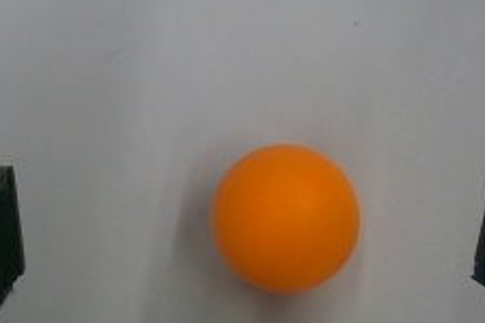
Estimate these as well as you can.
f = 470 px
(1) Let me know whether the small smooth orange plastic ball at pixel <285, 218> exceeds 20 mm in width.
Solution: Yes
